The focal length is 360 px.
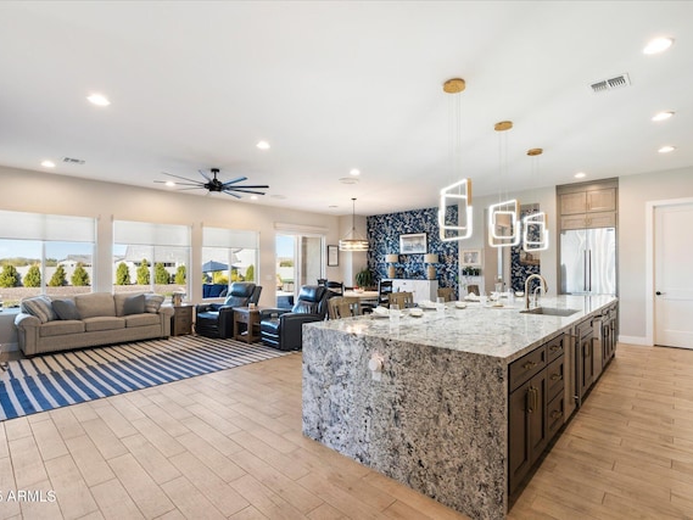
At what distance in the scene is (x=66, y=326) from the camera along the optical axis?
5707 mm

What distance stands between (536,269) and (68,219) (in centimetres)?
931

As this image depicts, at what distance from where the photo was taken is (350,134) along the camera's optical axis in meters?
4.27

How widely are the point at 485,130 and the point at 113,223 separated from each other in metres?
6.70

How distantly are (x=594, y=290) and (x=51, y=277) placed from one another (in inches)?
378

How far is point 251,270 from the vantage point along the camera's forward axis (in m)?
9.02

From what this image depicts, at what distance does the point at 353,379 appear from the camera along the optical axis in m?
2.49

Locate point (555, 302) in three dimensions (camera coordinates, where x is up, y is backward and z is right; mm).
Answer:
(-521, -4259, 2560)

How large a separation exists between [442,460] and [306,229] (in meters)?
8.58

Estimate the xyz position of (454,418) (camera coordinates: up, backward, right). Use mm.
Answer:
(-891, -1984, 613)

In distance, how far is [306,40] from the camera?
98.1 inches

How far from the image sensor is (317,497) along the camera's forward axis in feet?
6.98

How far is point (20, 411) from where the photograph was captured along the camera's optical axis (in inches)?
136

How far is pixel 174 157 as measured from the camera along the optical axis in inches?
206

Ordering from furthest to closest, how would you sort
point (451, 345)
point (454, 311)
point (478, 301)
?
point (478, 301)
point (454, 311)
point (451, 345)

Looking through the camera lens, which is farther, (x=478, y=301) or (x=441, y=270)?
(x=441, y=270)

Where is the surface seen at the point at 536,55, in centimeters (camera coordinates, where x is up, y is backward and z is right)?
(152, -259, 141)

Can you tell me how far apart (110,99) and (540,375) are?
4285mm

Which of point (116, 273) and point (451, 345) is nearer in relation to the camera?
point (451, 345)

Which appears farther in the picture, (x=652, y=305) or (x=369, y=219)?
(x=369, y=219)

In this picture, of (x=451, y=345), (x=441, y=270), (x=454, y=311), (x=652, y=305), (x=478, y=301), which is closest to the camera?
(x=451, y=345)

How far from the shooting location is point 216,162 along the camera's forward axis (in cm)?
549

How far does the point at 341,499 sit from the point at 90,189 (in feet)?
22.9
